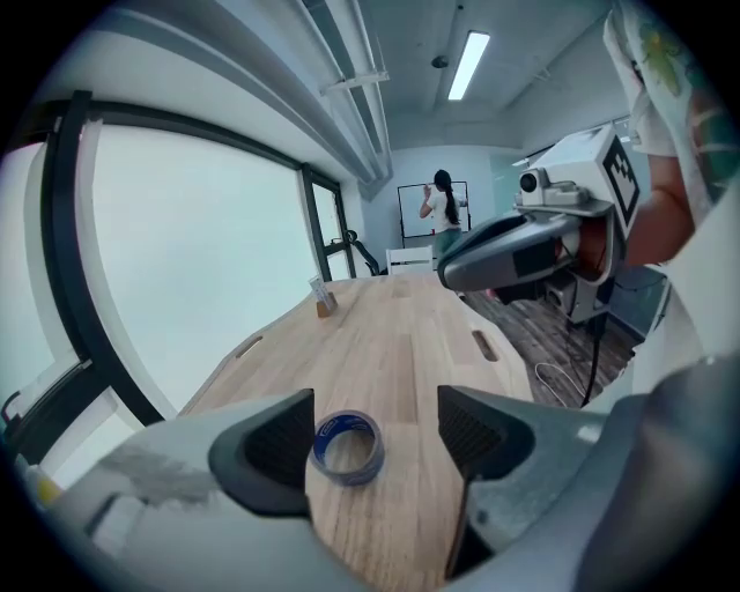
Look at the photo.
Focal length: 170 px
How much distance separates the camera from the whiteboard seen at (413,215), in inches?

about 103.3 in

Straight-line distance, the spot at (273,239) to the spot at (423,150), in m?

about 2.832 m

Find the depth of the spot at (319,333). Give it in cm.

about 51.2 cm

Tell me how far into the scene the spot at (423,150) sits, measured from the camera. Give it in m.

about 2.322 m

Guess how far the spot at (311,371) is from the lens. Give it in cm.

about 36.0 cm

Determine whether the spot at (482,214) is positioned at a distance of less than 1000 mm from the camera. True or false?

false

